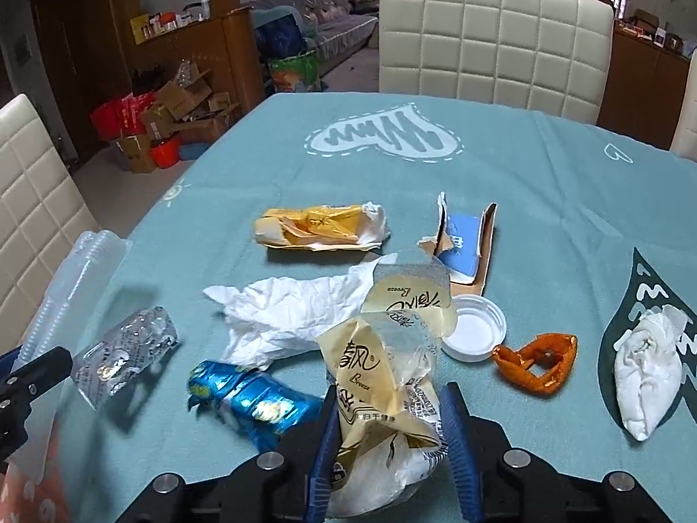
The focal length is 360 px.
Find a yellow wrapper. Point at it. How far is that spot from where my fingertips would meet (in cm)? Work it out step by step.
Where the fingertips would meet: pixel (395, 401), depth ≈ 12.9 cm
Yellow wrapper: pixel (323, 225), depth ≈ 23.3 cm
Forward = object depth - fingertip depth = 23.3 - 12.9 = 10.4 cm
Right of the fingertips ≈ -4.8 cm
Down from the fingertips ≈ -8.9 cm
Straight-line distance = √(forward² + right² + down²) = √(10.4² + (-4.8)² + (-8.9)²) = 14.5 cm
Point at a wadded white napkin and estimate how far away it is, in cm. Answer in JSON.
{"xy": [650, 368], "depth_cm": 16.1}
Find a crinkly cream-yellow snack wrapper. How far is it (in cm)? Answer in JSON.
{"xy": [381, 373], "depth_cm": 11.2}
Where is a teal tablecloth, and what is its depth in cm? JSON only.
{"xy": [566, 188], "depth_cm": 29.6}
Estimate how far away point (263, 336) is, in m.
0.180
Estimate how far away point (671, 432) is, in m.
0.155
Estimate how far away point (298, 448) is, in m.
0.083
